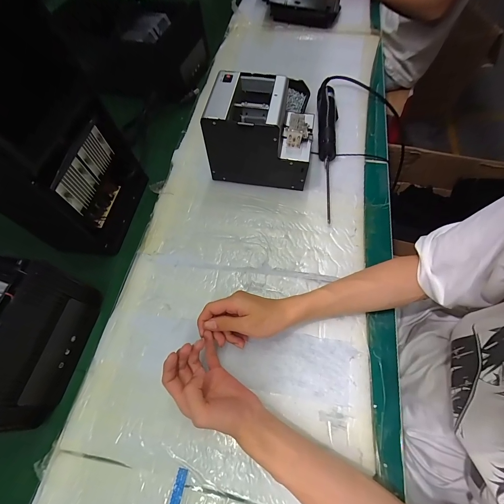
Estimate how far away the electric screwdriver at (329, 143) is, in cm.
54.9
